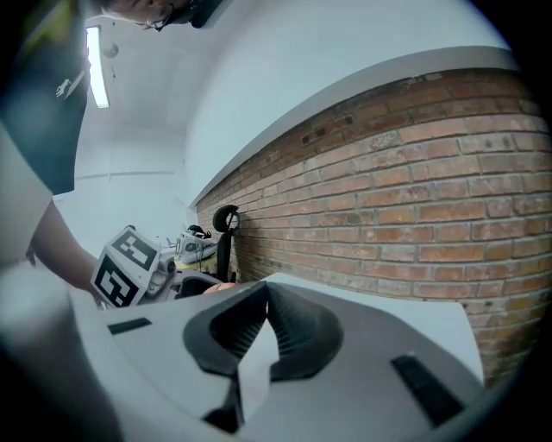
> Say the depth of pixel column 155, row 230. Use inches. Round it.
66 in.
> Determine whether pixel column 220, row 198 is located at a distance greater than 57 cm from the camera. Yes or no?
Yes.
